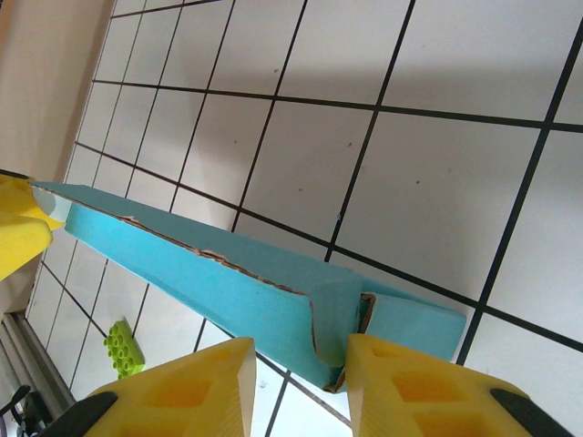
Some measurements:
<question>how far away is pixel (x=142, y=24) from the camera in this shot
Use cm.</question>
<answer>roughly 48.1 centimetres</answer>
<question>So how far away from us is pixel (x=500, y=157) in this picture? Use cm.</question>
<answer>roughly 19.5 centimetres</answer>
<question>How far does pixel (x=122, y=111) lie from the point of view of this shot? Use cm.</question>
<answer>roughly 48.0 centimetres</answer>
